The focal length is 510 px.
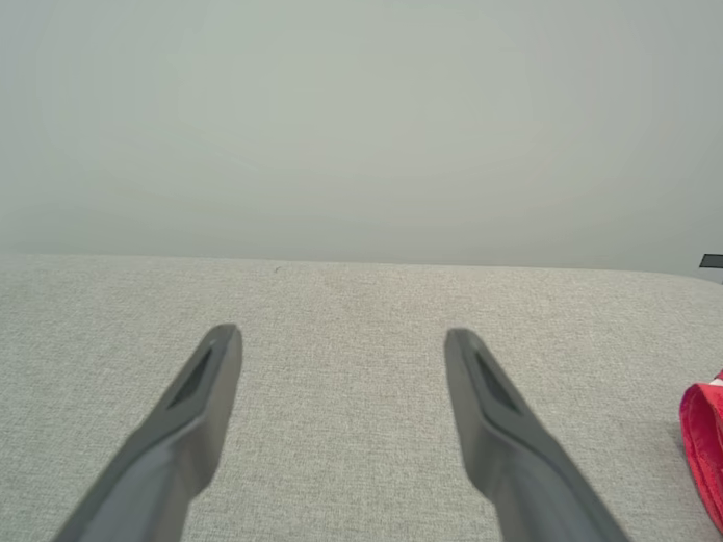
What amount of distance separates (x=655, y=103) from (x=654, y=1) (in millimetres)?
107

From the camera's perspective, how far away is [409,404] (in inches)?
13.01

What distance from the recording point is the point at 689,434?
1.004ft

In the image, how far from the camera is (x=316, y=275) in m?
0.493

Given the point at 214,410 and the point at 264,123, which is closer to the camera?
the point at 214,410

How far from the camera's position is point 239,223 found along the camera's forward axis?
29.43 inches

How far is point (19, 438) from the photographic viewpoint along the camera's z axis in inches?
11.62

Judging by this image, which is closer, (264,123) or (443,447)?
(443,447)

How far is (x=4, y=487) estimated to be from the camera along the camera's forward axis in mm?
266

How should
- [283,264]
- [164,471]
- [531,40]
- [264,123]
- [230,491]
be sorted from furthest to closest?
[264,123] > [531,40] > [283,264] > [230,491] > [164,471]

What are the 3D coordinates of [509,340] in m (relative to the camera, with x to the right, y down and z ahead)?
(0.112, 0.053, 0.396)

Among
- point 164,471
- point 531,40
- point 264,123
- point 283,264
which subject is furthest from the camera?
point 264,123

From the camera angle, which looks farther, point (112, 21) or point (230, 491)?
point (112, 21)

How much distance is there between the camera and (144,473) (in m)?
0.070

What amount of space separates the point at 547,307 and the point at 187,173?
1.687 ft

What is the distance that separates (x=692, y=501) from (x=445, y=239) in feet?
1.564

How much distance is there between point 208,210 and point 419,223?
30.7cm

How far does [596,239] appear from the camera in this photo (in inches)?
27.37

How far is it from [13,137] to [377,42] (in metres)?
0.548

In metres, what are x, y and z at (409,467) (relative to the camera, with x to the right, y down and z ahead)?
(0.027, 0.112, 0.288)

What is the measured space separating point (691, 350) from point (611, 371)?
0.266 ft

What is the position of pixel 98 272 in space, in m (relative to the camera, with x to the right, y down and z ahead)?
(-0.258, 0.001, 0.485)

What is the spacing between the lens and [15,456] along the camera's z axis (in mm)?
283
